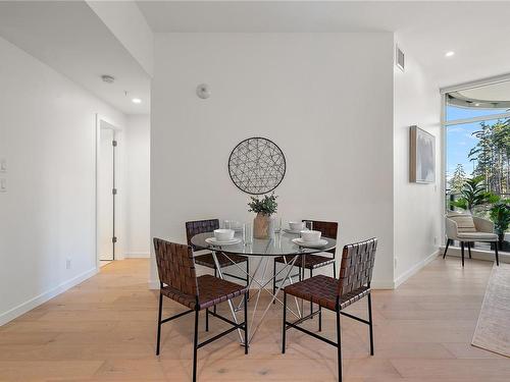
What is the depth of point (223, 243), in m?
2.013
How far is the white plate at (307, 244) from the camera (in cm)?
195.6
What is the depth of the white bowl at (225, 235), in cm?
201.6
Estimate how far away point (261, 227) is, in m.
2.244
